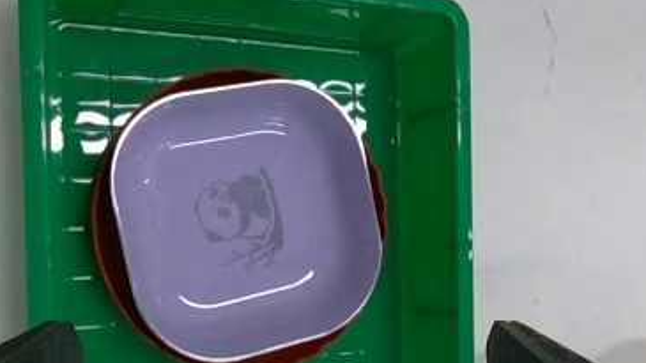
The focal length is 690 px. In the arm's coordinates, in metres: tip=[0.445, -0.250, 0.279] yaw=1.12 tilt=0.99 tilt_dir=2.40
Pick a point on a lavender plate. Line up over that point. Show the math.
Lavender plate: at (241, 195)
Spot straight below the gripper: (121, 306)
Error right in the picture ≈ 0.066 m
Error up in the picture ≈ 0.061 m
Picture right, in the arm's axes = (cos(yaw), sin(yaw)) = (cos(1.12), sin(1.12)) = (0.436, 0.900)
Picture up, in the arm's axes = (-sin(yaw), cos(yaw)) = (-0.900, 0.436)
Move = error right · picture right + error up · picture up = 0.066 · (0.436, 0.900) + 0.061 · (-0.900, 0.436) = (-0.026, 0.086) m
Goal = tip + move = (0.445, -0.250) + (-0.026, 0.086) = (0.419, -0.164) m
Length of the move = √((-0.026)² + 0.086²) = 0.090 m
Already lined up (within 0.02 m)? 0.090 ≥ 0.02, so no
